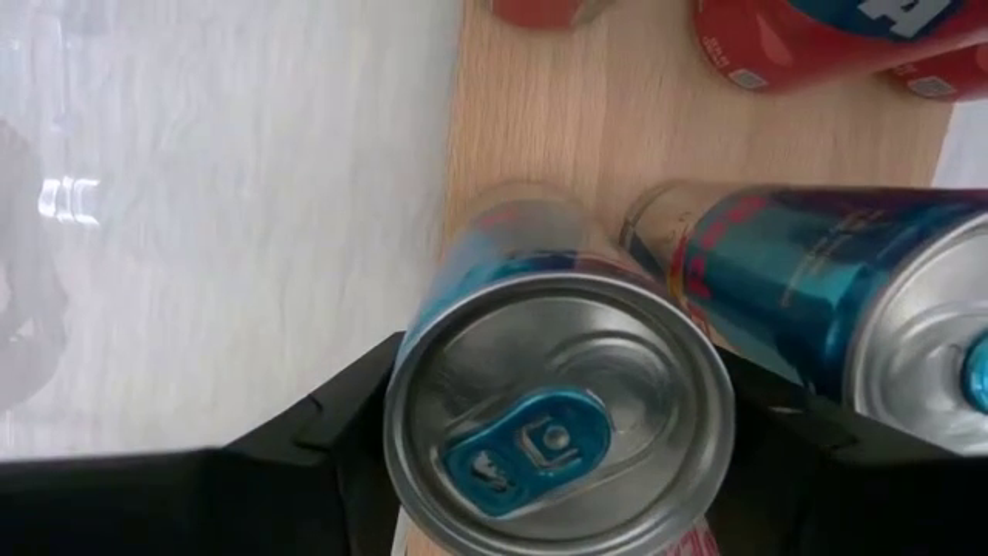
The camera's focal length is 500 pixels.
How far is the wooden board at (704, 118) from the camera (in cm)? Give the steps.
Physical span ≈ 19.4 cm
Edge pixels: (453, 118), (948, 118)
Apparent span = 948 - 453 = 495 px
Distance = focal length * physical span / apparent span = 500 * 19.4 / 495 = 19.6 cm
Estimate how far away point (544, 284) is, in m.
0.070
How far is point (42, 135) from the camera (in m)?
0.233
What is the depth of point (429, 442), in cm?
7.5
